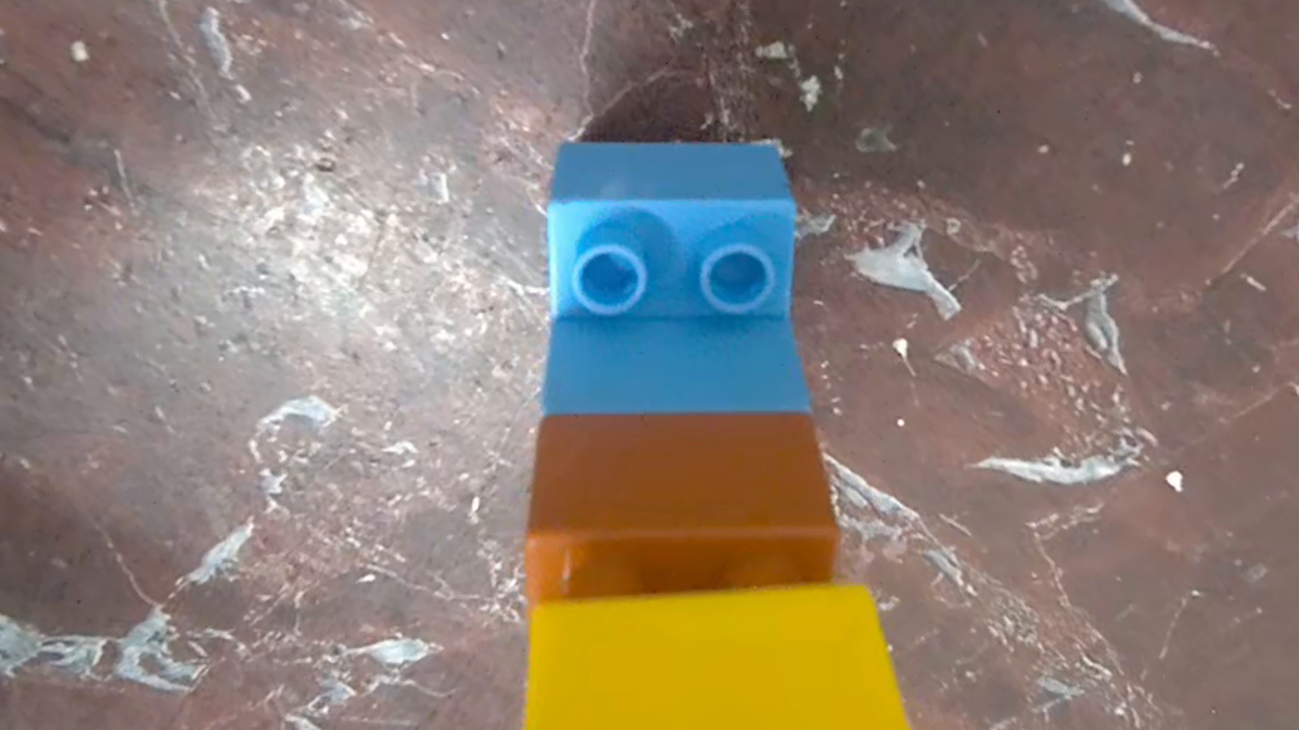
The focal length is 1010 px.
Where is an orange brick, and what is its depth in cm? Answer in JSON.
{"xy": [668, 499], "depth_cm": 10.4}
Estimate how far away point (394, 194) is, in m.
0.186
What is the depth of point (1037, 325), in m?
0.208
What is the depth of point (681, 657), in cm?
8.7
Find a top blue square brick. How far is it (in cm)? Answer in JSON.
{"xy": [668, 221], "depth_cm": 12.7}
